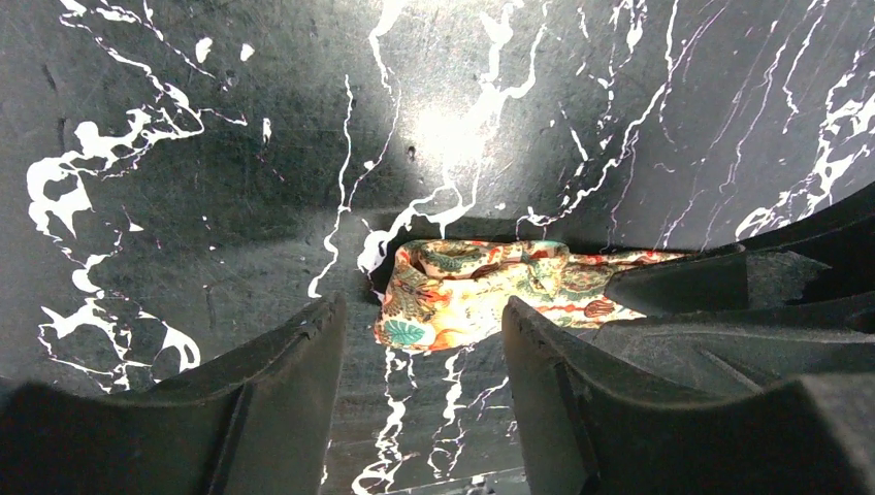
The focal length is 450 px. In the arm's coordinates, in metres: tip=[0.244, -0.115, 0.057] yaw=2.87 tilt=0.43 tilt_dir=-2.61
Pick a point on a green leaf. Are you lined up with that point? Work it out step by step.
Green leaf: at (406, 334)
Spot straight below the gripper: (401, 261)
Gap right in the picture ≈ -0.002 m
Gap up in the picture ≈ -0.026 m
Picture right, in the arm's axes = (cos(yaw), sin(yaw)) = (cos(2.87), sin(2.87)) = (-0.963, 0.268)
Picture up, in the arm's axes = (-sin(yaw), cos(yaw)) = (-0.268, -0.963)
Move = gap right × picture right + gap up × picture up = -0.002 × (-0.963, 0.268) + (-0.026) × (-0.268, -0.963) = (0.009, 0.025) m
New position = tip + move = (0.244, -0.115) + (0.009, 0.025) = (0.253, -0.090) m
Distance to move = √(0.009² + 0.025²) = 0.027 m
Lined up (within 0.02 m)? 0.027 ≥ 0.02, so no
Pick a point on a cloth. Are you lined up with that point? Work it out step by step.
Cloth: at (457, 278)
Spot straight below the gripper: (401, 261)
Gap right in the picture ≈ 0.019 m
Gap up in the picture ≈ -0.006 m
Picture right, in the arm's axes = (cos(yaw), sin(yaw)) = (cos(2.87), sin(2.87)) = (-0.963, 0.268)
Picture up, in the arm's axes = (-sin(yaw), cos(yaw)) = (-0.268, -0.963)
Move = gap right × picture right + gap up × picture up = 0.019 × (-0.963, 0.268) + (-0.006) × (-0.268, -0.963) = (-0.017, 0.011) m
New position = tip + move = (0.244, -0.115) + (-0.017, 0.011) = (0.227, -0.104) m
Distance to move = √((-0.017)² + 0.011²) = 0.02025 m
Lined up (within 0.02 m)? 0.02025 ≥ 0.02, so no
